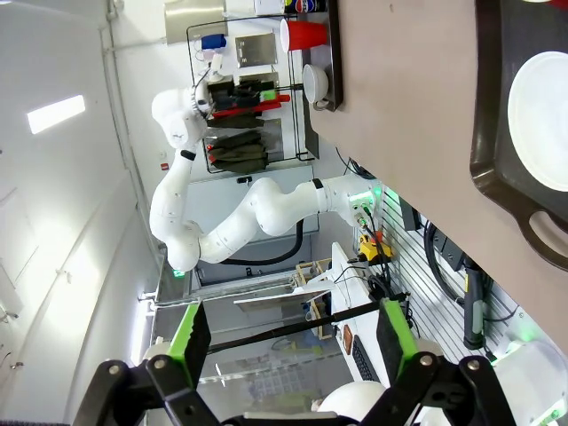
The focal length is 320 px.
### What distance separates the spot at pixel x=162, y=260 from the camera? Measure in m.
roughly 4.40m

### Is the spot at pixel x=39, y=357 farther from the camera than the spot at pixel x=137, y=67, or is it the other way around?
the spot at pixel x=137, y=67

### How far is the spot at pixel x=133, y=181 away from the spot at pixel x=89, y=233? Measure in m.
roughly 1.57m

